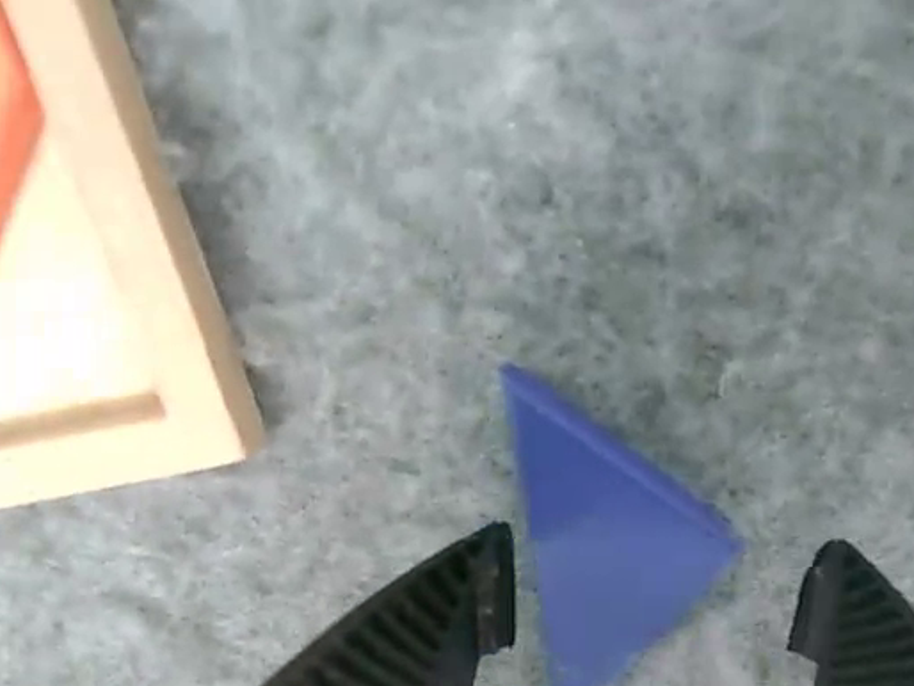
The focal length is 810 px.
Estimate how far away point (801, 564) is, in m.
0.148
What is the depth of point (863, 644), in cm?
10.1
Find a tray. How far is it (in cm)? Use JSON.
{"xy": [157, 247], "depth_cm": 11.9}
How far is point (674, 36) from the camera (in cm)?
11.5
